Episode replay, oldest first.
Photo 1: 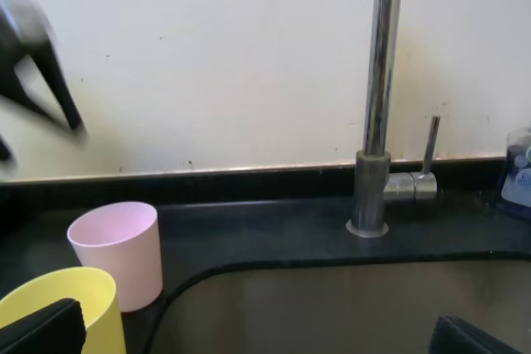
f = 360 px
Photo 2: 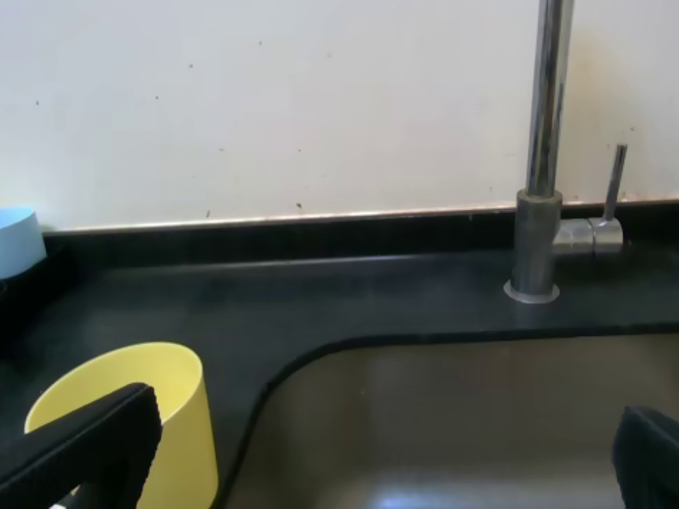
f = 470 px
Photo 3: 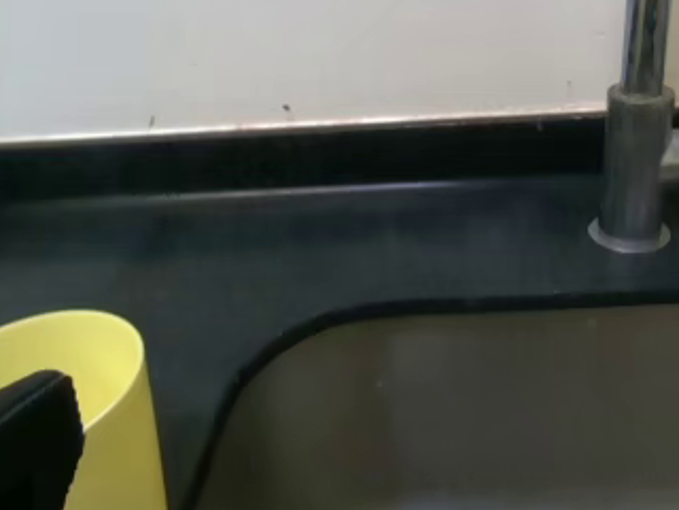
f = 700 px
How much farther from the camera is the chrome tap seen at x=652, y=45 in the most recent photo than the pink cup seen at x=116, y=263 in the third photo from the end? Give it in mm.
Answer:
80 millimetres
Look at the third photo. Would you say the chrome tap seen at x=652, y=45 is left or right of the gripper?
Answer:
right
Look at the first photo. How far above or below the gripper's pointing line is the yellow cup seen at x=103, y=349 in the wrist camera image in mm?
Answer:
down by 109 millimetres
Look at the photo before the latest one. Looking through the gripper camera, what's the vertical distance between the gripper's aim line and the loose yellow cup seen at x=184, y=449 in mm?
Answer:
down by 109 millimetres
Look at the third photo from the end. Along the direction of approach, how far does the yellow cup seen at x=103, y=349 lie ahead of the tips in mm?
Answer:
80 millimetres
